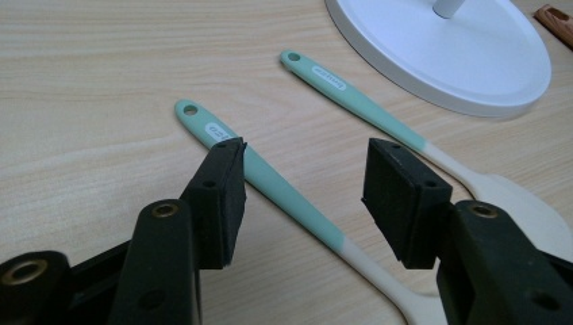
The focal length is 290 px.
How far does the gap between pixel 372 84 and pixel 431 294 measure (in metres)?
0.13

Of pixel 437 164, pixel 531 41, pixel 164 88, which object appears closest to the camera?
pixel 164 88

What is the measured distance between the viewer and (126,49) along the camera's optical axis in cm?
16.5

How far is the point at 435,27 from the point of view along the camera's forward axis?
23.9 centimetres

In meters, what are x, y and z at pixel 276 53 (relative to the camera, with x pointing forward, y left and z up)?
(0.194, 0.007, 0.072)

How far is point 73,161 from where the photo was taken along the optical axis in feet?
0.42

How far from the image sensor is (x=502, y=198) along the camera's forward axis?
0.18 meters

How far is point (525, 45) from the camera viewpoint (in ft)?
0.86

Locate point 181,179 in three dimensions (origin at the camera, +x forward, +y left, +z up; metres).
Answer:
(0.138, 0.049, -0.008)

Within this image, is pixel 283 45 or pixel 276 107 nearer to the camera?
pixel 276 107

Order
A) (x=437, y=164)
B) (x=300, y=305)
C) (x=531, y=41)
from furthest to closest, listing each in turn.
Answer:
(x=531, y=41), (x=437, y=164), (x=300, y=305)

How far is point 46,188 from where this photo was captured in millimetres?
122

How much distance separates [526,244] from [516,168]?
17.5 centimetres

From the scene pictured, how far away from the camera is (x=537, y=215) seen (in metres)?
0.18

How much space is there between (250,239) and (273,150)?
4.9 centimetres

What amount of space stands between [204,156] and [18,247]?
0.258 ft

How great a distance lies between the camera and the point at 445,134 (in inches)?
7.73

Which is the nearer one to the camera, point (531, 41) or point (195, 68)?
point (195, 68)

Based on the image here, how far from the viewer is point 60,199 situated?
0.397 feet

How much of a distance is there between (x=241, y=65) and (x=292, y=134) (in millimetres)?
56

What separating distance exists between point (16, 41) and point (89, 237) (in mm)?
116

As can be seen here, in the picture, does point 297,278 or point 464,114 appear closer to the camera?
point 297,278

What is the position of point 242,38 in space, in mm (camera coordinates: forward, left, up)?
(192, 29, 81)
